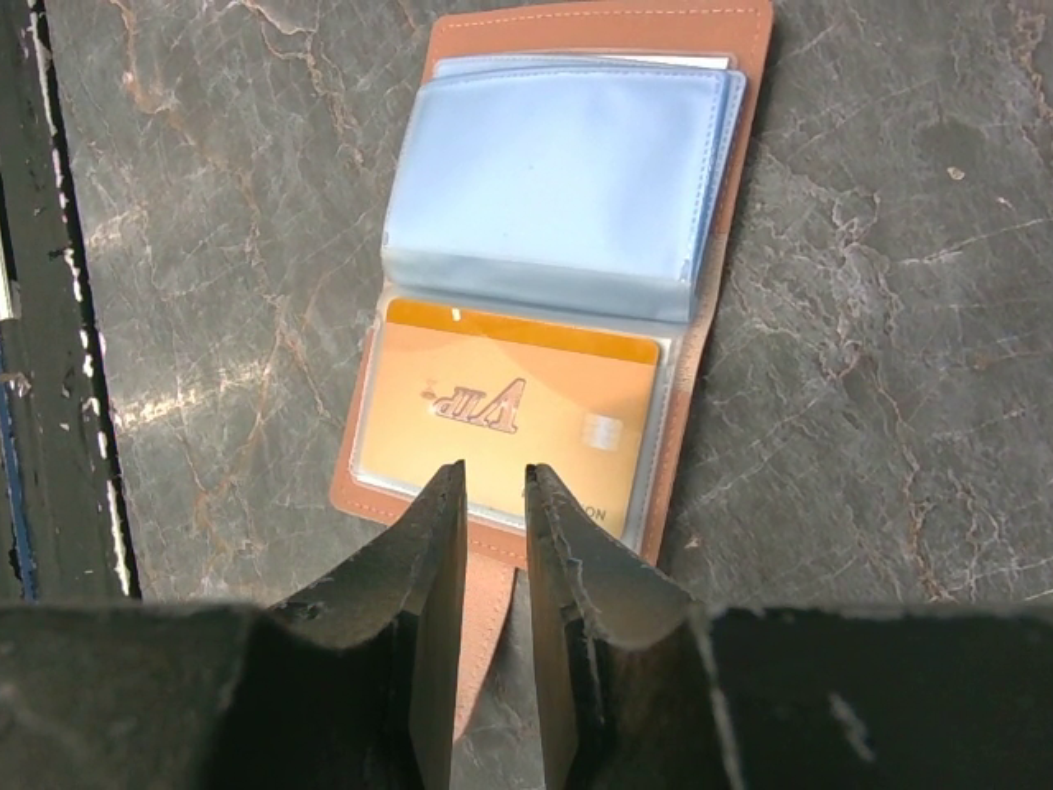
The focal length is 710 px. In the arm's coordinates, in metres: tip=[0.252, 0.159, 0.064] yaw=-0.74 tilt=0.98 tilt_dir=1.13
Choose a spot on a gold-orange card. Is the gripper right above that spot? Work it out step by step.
Gold-orange card: at (502, 390)
Where the gripper would land: (578, 461)
Error right in the picture ≈ -0.018 m
Error up in the picture ≈ 0.020 m
Picture right, in the arm's axes = (cos(yaw), sin(yaw)) = (cos(-0.74), sin(-0.74)) = (0.738, -0.674)
Picture up, in the arm's axes = (-sin(yaw), cos(yaw)) = (0.674, 0.738)
Move = error right × picture right + error up × picture up = -0.018 × (0.738, -0.674) + 0.020 × (0.674, 0.738) = (0.000, 0.027) m
Target = tip + move = (0.252, 0.159) + (0.000, 0.027) = (0.252, 0.186) m
Length of the move = √(0.000² + 0.027²) = 0.027 m
Lined up (within 0.02 m)? 0.027 ≥ 0.02, so no
